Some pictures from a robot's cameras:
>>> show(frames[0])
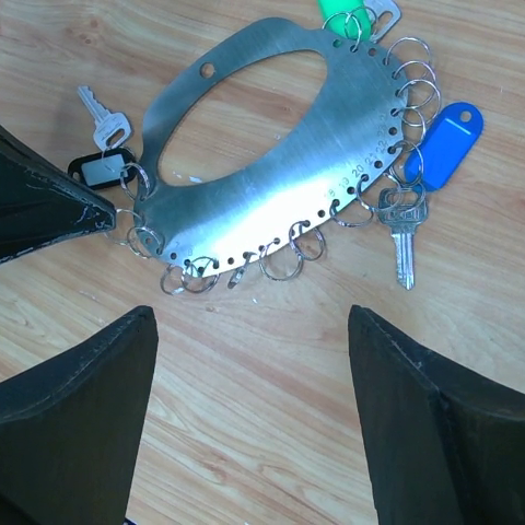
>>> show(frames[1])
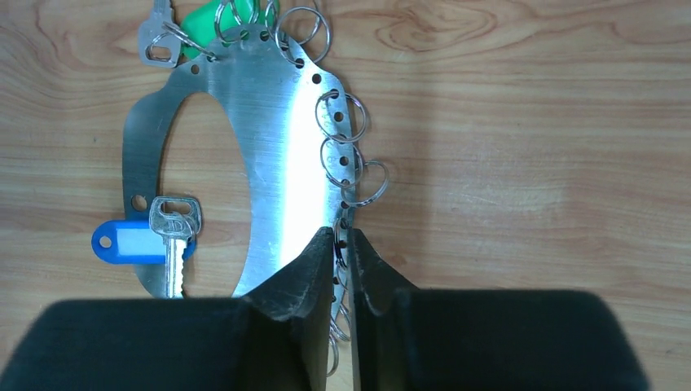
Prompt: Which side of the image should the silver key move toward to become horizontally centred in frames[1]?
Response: right

